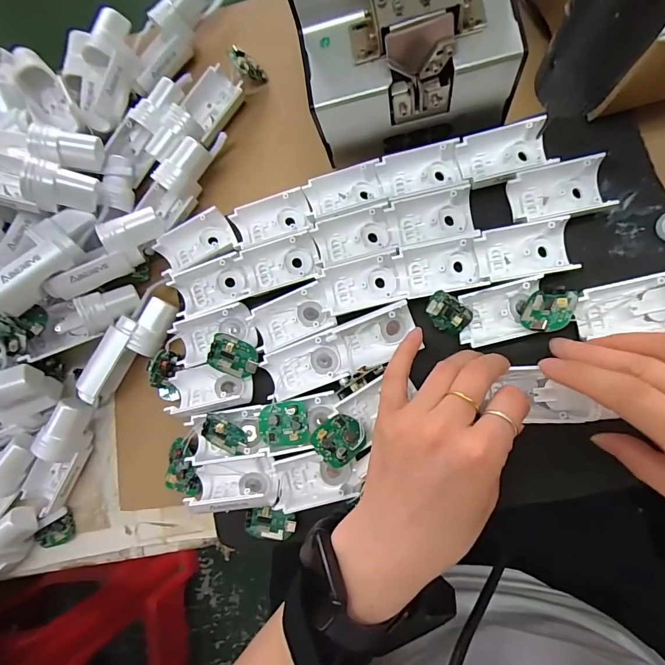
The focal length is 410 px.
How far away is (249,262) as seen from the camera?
311mm

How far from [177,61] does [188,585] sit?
1.103m

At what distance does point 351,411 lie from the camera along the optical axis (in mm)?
287

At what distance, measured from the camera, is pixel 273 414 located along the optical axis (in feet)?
0.910

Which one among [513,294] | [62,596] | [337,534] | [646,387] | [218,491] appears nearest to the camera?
[646,387]

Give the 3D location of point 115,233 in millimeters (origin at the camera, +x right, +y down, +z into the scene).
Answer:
(-156, -71, 295)

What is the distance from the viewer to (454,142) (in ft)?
0.915

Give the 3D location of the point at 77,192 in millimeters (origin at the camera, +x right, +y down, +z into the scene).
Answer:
(-177, -97, 286)

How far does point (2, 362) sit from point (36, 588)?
862 mm

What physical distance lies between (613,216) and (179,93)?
0.336m

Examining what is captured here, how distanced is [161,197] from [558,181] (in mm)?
293

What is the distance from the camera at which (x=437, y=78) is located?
0.802 ft

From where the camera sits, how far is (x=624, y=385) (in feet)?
0.623

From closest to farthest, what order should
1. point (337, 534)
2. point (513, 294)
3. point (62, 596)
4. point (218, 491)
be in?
point (337, 534) < point (513, 294) < point (218, 491) < point (62, 596)

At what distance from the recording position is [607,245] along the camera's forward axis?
10.57 inches

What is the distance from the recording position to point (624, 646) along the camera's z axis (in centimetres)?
29.4

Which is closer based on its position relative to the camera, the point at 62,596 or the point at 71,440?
the point at 71,440

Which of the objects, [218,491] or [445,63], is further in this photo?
[218,491]

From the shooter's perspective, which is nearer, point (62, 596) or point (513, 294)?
point (513, 294)

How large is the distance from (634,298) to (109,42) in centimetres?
42.5

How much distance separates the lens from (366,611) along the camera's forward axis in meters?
0.208

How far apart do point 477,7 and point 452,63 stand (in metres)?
0.033

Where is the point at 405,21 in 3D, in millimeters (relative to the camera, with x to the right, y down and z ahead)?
(39, -167, 221)
